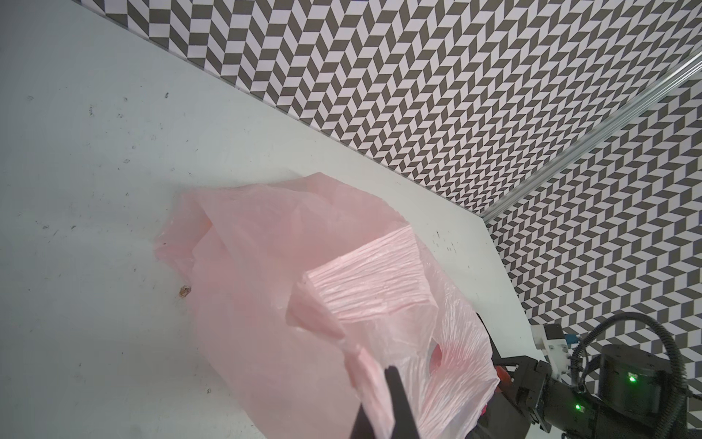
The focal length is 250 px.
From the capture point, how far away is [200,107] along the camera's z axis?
37.7 cm

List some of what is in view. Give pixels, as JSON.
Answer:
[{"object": "bag", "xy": [284, 266]}]

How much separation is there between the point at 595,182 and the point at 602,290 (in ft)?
0.939

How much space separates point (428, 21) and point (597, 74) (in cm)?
44.0

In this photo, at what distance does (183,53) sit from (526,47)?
0.645m

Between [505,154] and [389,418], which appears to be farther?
[505,154]

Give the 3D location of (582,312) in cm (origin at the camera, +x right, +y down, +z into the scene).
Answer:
(55.6, 18.8, 66.3)

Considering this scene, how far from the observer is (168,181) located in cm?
29.3

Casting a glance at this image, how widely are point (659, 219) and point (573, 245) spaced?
17.6cm

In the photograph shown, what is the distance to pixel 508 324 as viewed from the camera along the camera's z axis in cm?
61.9

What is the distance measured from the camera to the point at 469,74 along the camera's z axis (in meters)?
0.533

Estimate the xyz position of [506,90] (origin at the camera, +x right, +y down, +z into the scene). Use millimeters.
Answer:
(305, -323, 575)

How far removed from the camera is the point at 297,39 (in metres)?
0.429

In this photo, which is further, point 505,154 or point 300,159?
point 505,154

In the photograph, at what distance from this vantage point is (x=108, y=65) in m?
0.322

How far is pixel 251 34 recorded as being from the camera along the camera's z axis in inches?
16.18

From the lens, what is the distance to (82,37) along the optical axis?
32.3cm

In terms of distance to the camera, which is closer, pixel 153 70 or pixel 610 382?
pixel 610 382
